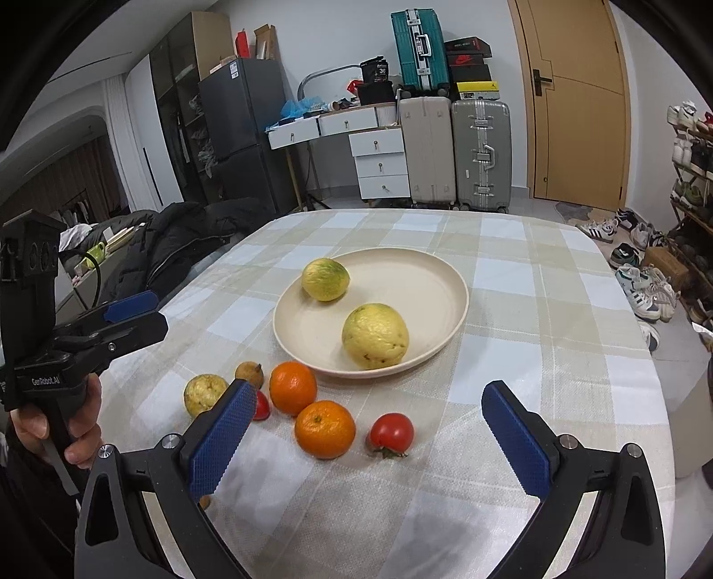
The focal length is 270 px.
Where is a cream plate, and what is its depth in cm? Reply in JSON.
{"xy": [414, 282], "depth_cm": 30.7}
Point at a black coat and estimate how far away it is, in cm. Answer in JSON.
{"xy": [179, 236], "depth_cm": 64.2}
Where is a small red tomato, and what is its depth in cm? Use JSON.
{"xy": [390, 437], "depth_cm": 15.7}
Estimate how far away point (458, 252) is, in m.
0.358
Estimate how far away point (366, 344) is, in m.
0.195
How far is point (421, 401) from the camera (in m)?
0.197
